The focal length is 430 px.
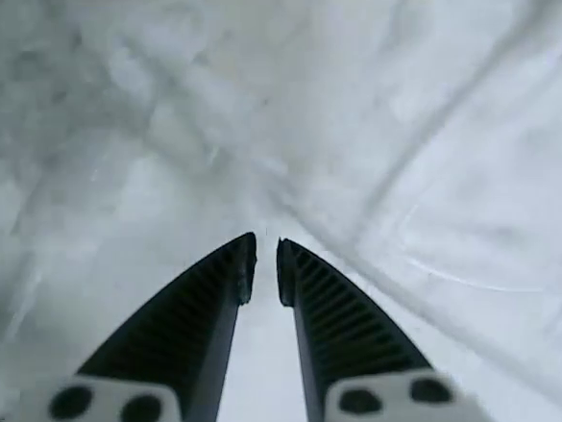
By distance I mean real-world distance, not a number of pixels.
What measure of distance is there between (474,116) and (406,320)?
7.5 centimetres

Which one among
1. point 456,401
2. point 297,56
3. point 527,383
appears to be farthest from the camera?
point 527,383

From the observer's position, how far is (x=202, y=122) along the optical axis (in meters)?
0.126

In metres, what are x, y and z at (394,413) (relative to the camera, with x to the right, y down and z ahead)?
(0.019, 0.033, 0.071)

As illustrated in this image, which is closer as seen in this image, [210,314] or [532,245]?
[210,314]

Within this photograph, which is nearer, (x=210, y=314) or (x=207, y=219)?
(x=210, y=314)

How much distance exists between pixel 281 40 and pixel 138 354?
0.084m

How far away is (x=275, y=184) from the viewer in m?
0.135

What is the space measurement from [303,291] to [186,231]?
0.172 feet

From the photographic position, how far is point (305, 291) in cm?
10.9

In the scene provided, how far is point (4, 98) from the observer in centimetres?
12.7

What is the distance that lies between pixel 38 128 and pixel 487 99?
130mm

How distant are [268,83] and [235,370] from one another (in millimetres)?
112

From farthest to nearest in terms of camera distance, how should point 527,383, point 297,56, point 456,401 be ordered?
point 527,383 > point 297,56 > point 456,401

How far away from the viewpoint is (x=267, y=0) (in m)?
0.111

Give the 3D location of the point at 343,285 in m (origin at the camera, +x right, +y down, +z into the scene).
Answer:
(0.016, 0.019, 0.111)

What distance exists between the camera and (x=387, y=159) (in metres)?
0.129

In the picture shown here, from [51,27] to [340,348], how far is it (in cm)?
11.1

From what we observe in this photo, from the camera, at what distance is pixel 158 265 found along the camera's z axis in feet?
0.493

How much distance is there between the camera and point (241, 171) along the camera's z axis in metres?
0.133

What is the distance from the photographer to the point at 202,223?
142 mm

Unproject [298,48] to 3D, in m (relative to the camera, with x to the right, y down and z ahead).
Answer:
(0.005, -0.044, 0.116)
